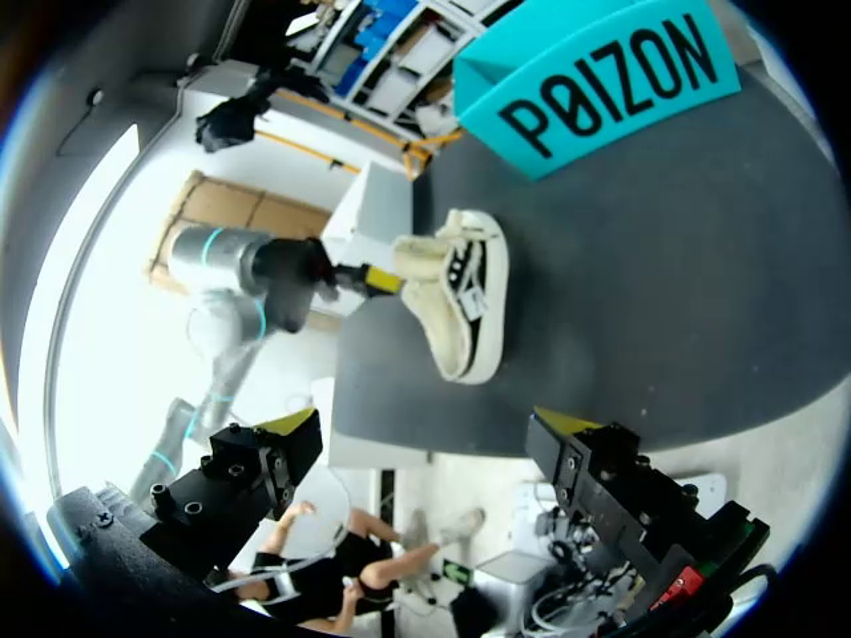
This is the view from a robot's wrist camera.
The shoe at (454, 271) is roughly 0.136 meters across.
